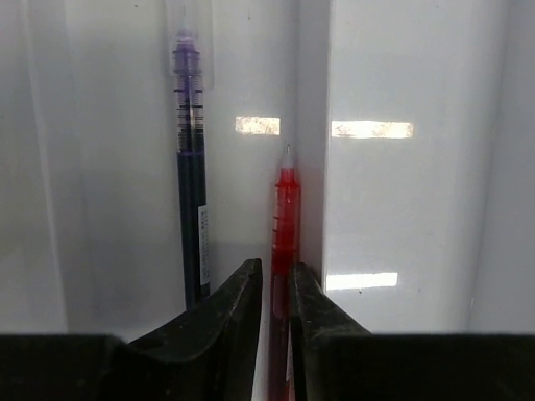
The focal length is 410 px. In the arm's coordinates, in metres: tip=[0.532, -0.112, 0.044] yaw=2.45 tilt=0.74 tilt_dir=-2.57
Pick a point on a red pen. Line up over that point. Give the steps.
Red pen: at (289, 192)
Spot straight below the gripper: (269, 264)
Offset right in the picture ≈ 0.007 m
Offset up in the picture ≈ 0.028 m
Picture right, in the arm's axes = (cos(yaw), sin(yaw)) = (cos(2.45), sin(2.45)) = (-0.770, 0.638)
Picture up, in the arm's axes = (-sin(yaw), cos(yaw)) = (-0.638, -0.770)
Move = offset right · picture right + offset up · picture up = 0.007 · (-0.770, 0.638) + 0.028 · (-0.638, -0.770) = (-0.023, -0.017) m
Goal = tip + move = (0.532, -0.112) + (-0.023, -0.017) = (0.509, -0.129) m
Length of the move = √((-0.023)² + (-0.017)²) = 0.029 m
Already lined up (within 0.02 m)? 0.029 ≥ 0.02, so no
